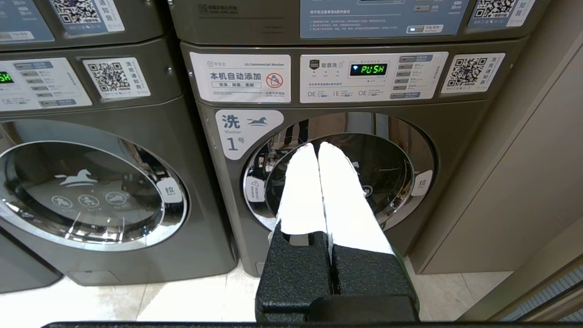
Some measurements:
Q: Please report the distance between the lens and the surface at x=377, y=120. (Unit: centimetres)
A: Approximately 65.8 centimetres.
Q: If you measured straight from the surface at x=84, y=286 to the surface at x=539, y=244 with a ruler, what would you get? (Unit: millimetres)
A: Approximately 1806 millimetres.
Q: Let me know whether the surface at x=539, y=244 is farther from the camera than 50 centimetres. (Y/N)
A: Y.
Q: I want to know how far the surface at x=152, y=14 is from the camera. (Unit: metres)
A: Approximately 0.527 metres.
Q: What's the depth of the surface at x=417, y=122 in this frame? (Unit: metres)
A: Approximately 0.672 metres.
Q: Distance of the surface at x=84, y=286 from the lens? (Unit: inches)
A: Approximately 47.3 inches.
